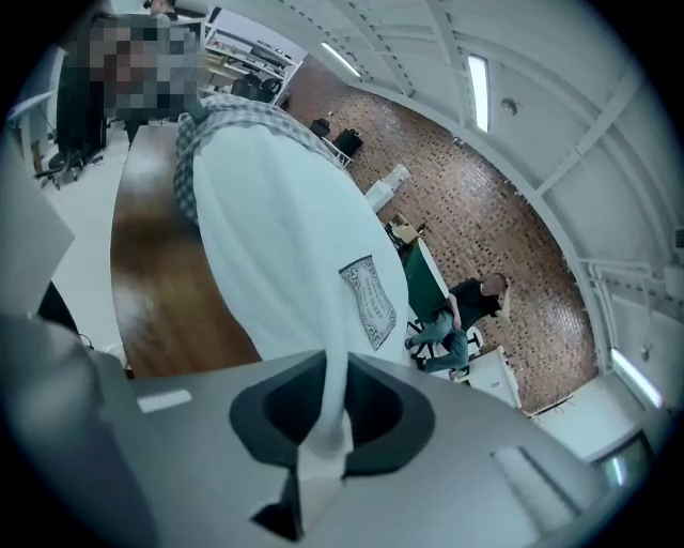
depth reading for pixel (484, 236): 2.24 metres
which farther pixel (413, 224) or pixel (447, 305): pixel (413, 224)
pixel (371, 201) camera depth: 3.04 metres
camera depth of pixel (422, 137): 2.65 metres
